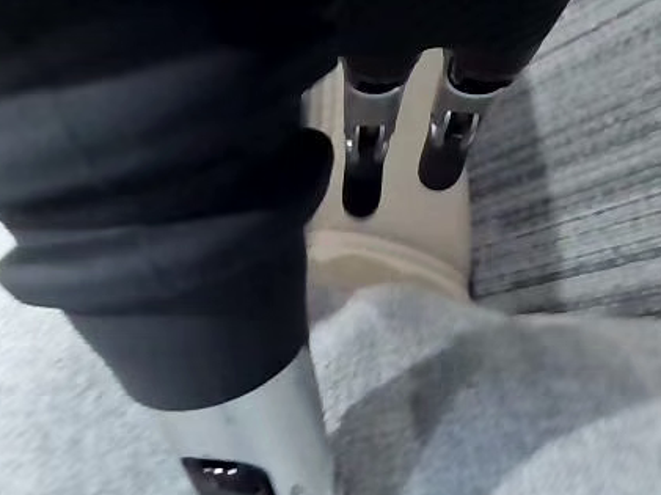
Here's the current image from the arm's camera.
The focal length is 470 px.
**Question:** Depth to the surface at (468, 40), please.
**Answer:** 8.7 centimeters

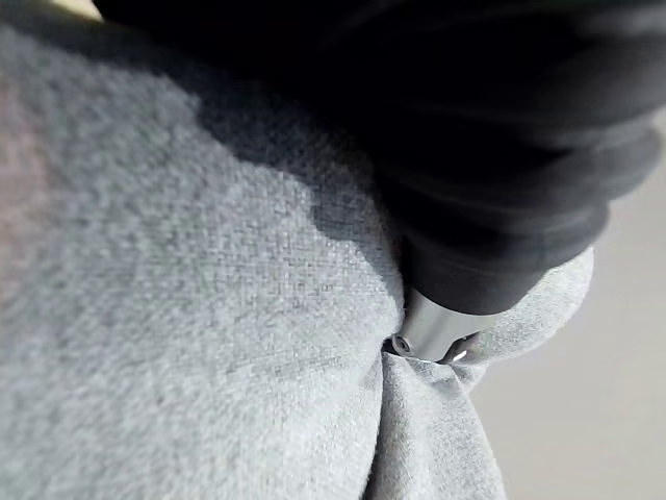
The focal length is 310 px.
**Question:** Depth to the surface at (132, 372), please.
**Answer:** 6.1 centimeters

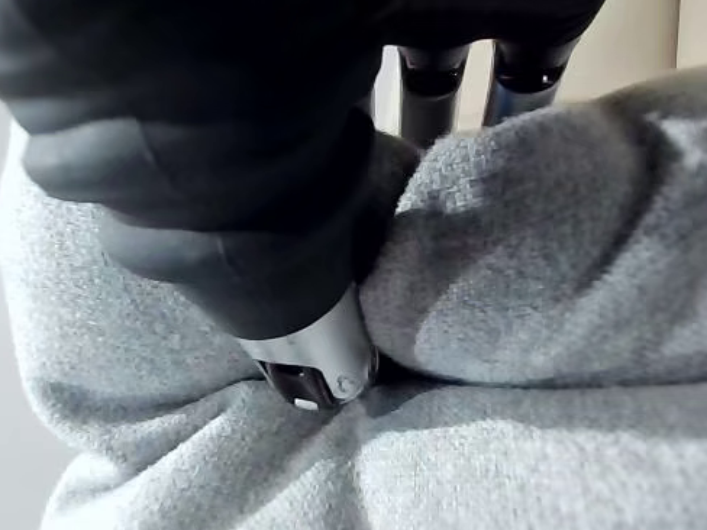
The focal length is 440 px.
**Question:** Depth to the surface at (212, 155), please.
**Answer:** 5.3 centimeters

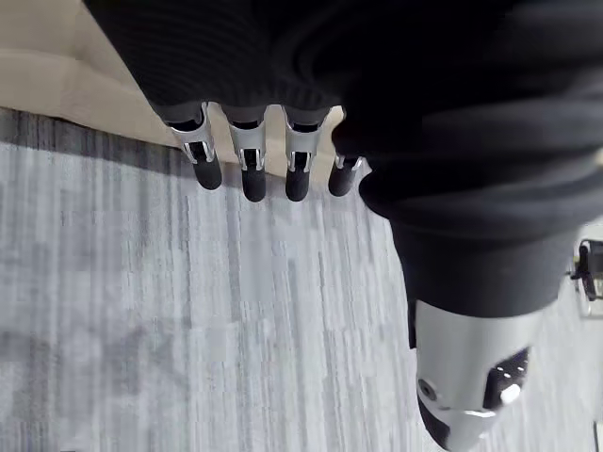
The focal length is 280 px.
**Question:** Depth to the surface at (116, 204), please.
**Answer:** 54.0 centimeters

